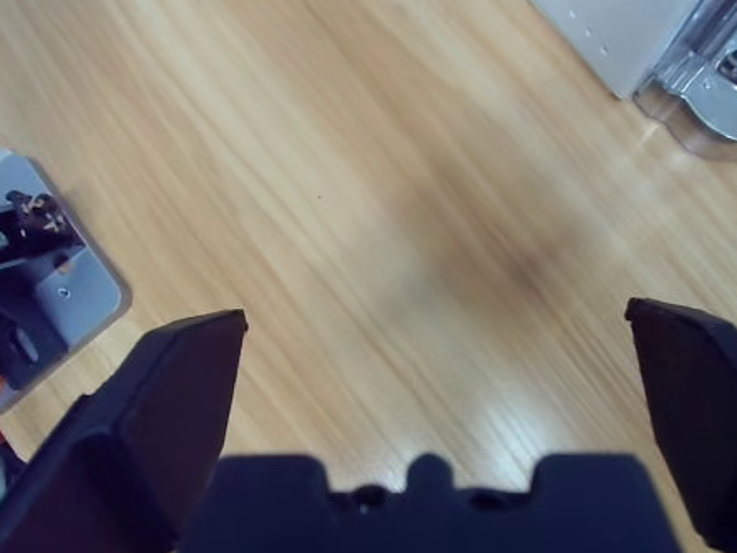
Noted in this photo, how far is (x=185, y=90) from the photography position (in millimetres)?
302

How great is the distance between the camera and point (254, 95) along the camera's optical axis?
0.29m

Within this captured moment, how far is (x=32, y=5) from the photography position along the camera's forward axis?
1.074 feet

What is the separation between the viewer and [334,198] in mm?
278

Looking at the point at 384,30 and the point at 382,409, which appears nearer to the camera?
the point at 382,409

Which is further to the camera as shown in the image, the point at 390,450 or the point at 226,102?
the point at 226,102

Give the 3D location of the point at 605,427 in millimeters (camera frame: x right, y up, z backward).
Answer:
(121, -77, -235)

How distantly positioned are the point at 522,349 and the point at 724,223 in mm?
123

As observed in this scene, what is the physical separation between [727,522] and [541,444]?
0.562 feet

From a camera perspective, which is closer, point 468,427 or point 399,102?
point 468,427

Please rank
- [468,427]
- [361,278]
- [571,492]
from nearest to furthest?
[571,492] → [468,427] → [361,278]

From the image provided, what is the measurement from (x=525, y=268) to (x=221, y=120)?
18.5cm

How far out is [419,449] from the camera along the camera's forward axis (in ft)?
0.82

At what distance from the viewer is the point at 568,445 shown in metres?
0.24

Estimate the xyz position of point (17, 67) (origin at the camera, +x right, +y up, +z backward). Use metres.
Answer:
(-0.202, 0.120, -0.323)

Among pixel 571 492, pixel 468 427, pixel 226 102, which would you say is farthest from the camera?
pixel 226 102

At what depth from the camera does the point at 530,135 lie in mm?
265

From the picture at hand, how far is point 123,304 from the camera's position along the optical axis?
0.937 feet

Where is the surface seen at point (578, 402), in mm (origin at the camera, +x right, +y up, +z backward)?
(108, -65, -239)

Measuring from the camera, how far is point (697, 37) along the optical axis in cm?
19.6

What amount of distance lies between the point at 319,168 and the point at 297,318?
0.08 m

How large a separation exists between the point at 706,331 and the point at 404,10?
255mm
